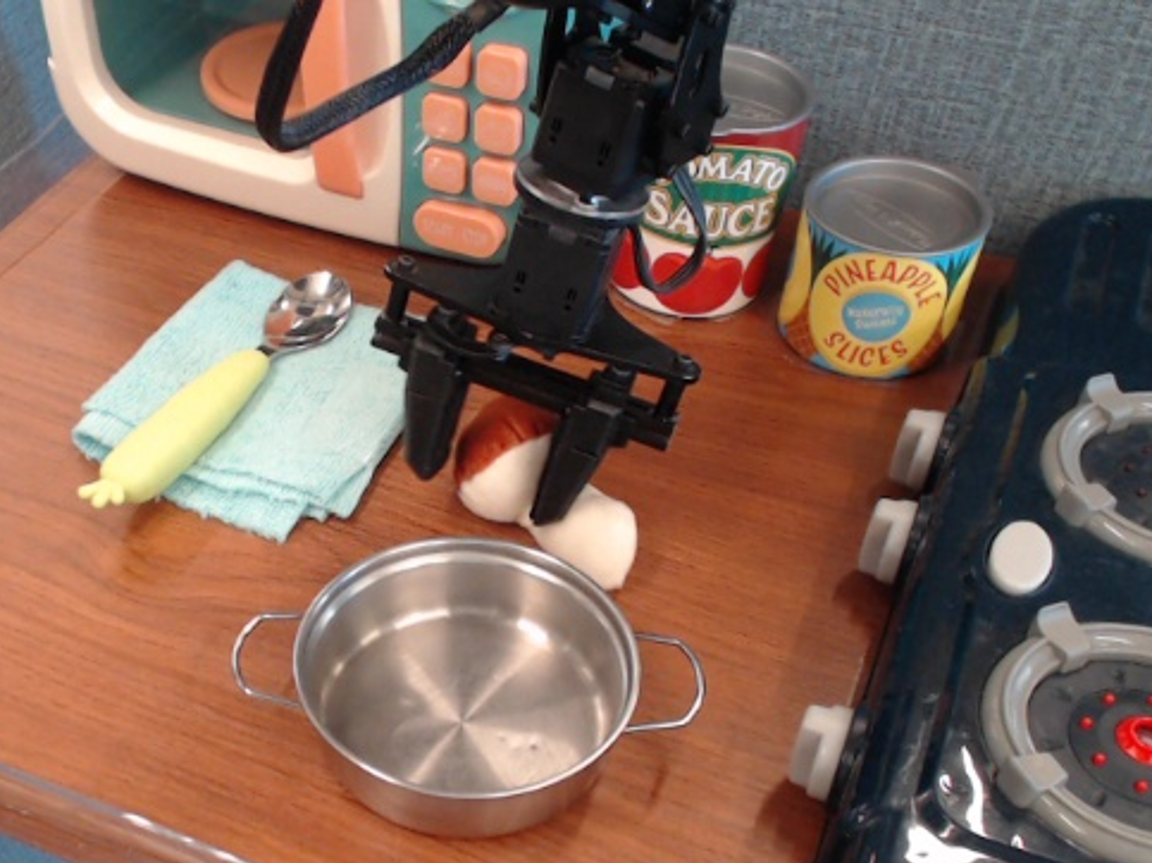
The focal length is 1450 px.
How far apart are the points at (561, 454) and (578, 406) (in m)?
0.02
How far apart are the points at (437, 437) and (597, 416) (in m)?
0.06
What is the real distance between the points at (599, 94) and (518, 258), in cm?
5.4
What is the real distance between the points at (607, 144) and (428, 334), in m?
0.09
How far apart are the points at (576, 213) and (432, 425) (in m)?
0.09
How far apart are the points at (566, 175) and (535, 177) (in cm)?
0.9
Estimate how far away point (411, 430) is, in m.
0.47
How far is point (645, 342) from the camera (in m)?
0.46
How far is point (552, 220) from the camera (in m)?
0.42
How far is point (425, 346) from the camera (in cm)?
45.5
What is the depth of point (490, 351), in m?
0.47
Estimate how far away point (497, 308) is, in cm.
44.4
